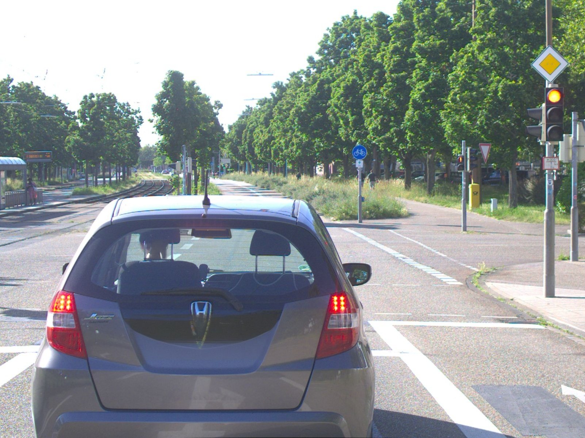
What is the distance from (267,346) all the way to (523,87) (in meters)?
47.5

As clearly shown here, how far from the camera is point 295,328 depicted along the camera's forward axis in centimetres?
571

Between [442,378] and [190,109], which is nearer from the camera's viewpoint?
[442,378]

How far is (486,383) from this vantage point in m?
10.5

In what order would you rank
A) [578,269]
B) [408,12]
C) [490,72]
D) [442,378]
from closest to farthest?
[442,378] → [578,269] → [490,72] → [408,12]

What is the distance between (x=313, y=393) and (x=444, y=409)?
3.63 metres

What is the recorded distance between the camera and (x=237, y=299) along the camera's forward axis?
742 cm

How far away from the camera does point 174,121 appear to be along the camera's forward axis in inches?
2260

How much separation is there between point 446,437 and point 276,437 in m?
2.69

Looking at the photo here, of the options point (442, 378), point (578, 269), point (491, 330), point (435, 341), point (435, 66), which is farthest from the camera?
point (435, 66)

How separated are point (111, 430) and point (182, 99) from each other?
51.4m

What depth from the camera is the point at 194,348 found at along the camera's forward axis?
5745mm

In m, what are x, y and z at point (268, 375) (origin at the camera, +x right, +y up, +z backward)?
(-0.11, -0.71, -5.74)

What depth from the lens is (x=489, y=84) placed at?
5318 cm

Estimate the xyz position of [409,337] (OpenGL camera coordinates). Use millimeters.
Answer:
(1288, -1299, -13834)

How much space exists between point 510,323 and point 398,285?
5.35m

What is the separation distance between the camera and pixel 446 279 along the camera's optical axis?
23131mm

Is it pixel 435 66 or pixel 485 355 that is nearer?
pixel 485 355

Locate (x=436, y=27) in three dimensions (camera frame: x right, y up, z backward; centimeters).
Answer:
(774, 1024, -6727)

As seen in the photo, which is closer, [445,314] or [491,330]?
[491,330]

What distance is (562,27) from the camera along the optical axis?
176 ft

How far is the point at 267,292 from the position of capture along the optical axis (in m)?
7.18

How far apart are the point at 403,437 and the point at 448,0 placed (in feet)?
236
